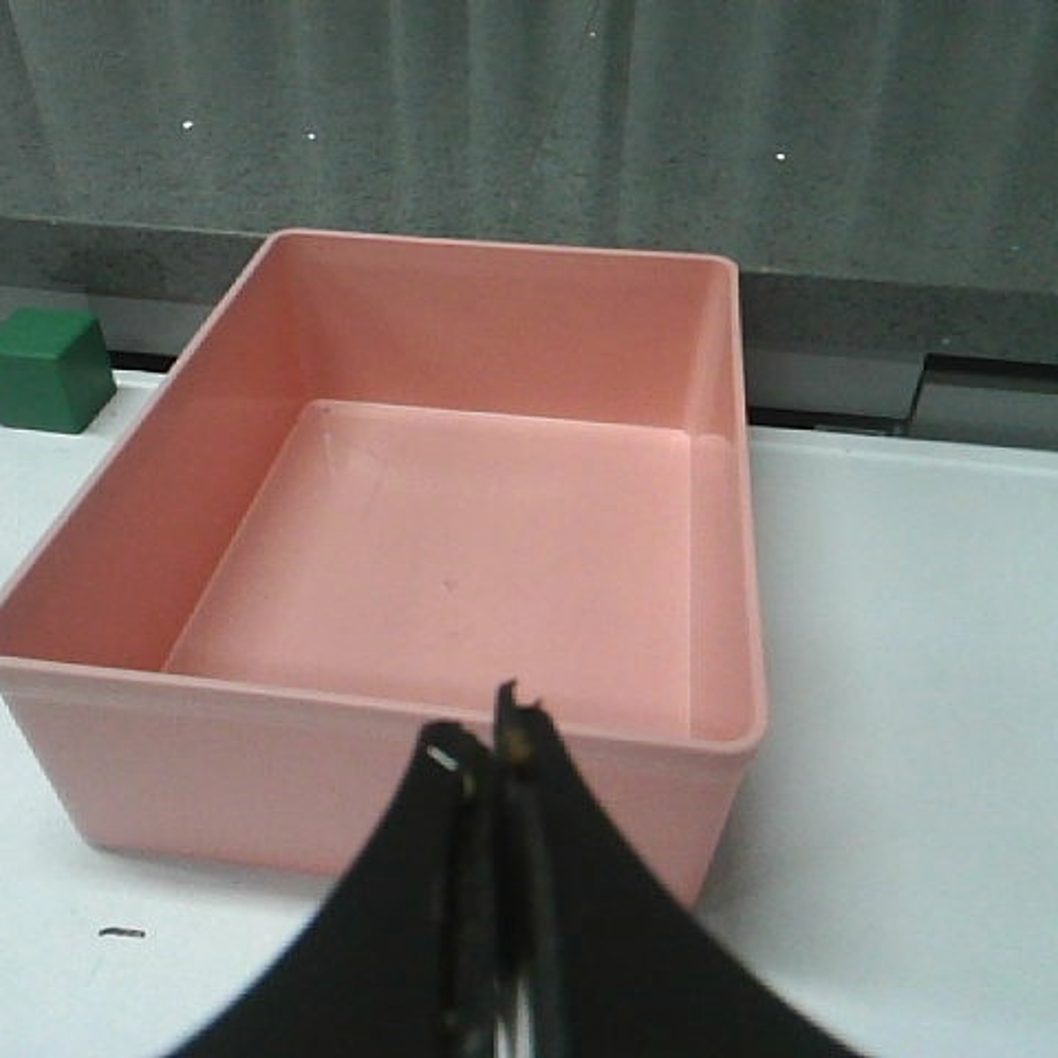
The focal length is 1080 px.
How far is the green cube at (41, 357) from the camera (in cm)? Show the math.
Real span ~ 7.2 cm
Edges: (27, 309), (64, 431)
Apparent span = sqrt((64 - 27)**2 + (431 - 309)**2) = 127 px
Distance = focal length * real span / apparent span = 1080 * 7.2 / 127 = 61.2 cm
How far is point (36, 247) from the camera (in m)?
0.611
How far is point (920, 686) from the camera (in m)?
0.452
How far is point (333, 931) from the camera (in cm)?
7.6
